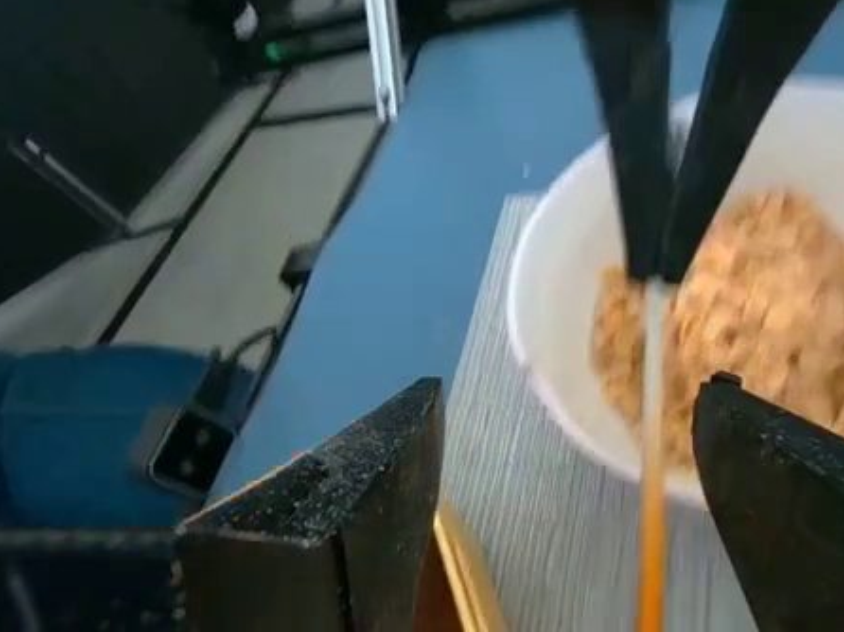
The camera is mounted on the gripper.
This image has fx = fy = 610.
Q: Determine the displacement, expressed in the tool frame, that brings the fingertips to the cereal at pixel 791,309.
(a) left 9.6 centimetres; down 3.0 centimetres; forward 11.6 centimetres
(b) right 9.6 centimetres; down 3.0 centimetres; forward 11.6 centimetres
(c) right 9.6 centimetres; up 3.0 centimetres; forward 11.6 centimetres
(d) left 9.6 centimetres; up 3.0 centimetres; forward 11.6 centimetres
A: (b) right 9.6 centimetres; down 3.0 centimetres; forward 11.6 centimetres
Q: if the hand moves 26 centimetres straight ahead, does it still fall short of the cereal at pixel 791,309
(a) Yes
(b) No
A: (b) No
